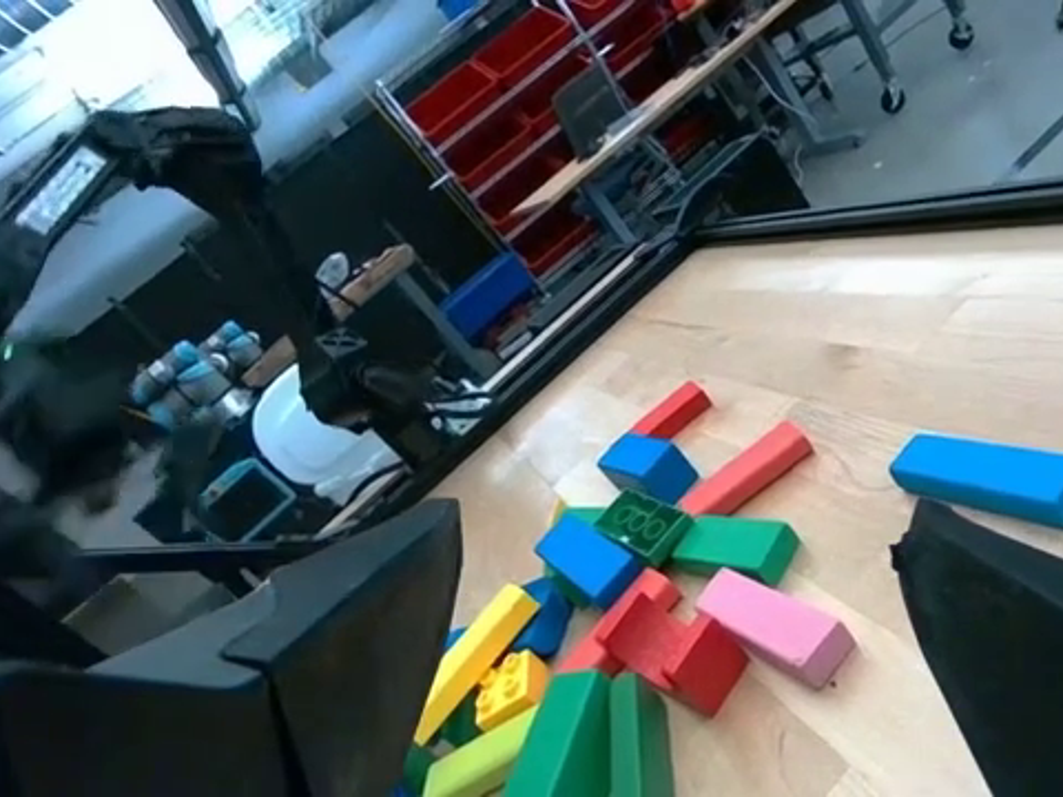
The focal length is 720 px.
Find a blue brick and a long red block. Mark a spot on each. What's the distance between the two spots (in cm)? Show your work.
Blue brick: at (587, 561), depth ≈ 38.0 cm
Long red block: at (751, 472), depth ≈ 37.9 cm
Gap in the image plane ≈ 9.9 cm
Depth gap = 38.0 - 37.9 = 0.1 cm
Distance = sqrt(gap in the image plane^2 + depth gap^2) = sqrt(9.9^2 + 0.1^2) = 9.9 cm
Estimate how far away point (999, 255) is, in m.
0.414
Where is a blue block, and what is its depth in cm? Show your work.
Pixel: (1022, 483)
Edges: (986, 511), (1001, 446)
Size in the image = sqrt((1001 - 986)^2 + (511 - 446)^2) = 67 px
True size ≈ 2.6 cm
Distance from the camera = focal length * true size / size in the image = 720 * 2.6 / 67 = 27.9 cm
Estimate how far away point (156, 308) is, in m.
4.304
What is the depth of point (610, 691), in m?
0.303
